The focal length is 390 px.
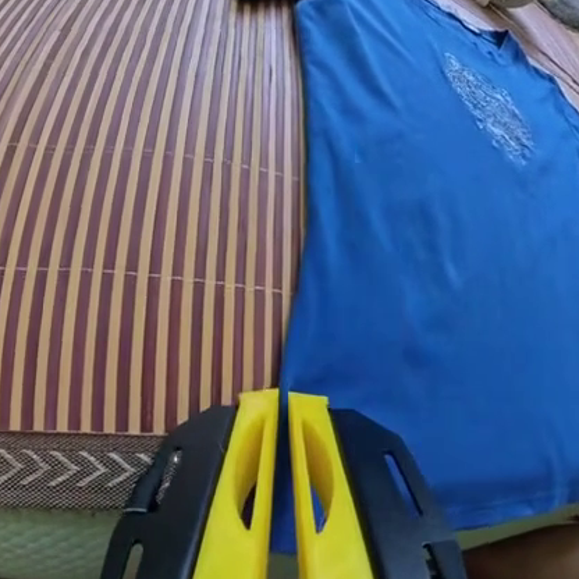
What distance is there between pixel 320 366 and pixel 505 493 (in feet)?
0.97

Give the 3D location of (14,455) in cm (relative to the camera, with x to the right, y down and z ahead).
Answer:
(-19.8, 10.7, 21.9)

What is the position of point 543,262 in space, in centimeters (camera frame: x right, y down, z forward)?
(38.8, -6.2, 54.6)

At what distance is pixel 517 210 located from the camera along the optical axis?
554 mm

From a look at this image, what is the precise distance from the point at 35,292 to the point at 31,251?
0.04 meters

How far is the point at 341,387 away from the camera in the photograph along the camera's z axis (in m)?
0.33

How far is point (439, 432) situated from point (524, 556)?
1.461 ft

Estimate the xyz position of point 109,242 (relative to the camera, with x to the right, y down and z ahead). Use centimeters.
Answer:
(-14.2, -4.3, 29.9)

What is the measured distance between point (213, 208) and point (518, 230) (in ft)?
1.47

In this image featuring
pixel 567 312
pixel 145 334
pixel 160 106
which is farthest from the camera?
pixel 567 312

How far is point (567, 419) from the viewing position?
1.528ft

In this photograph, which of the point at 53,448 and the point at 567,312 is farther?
the point at 567,312

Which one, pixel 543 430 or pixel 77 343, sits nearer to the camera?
pixel 77 343

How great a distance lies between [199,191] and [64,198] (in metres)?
0.12

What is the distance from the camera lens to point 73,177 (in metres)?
0.31

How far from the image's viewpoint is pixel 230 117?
38.5 centimetres

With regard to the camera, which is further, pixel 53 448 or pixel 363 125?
pixel 363 125

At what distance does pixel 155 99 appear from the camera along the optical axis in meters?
0.36

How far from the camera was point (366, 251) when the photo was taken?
391 millimetres

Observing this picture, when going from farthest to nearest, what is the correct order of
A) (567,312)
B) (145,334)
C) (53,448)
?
(567,312) → (145,334) → (53,448)

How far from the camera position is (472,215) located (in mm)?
494

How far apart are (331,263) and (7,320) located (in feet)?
0.91

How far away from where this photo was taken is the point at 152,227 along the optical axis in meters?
0.32
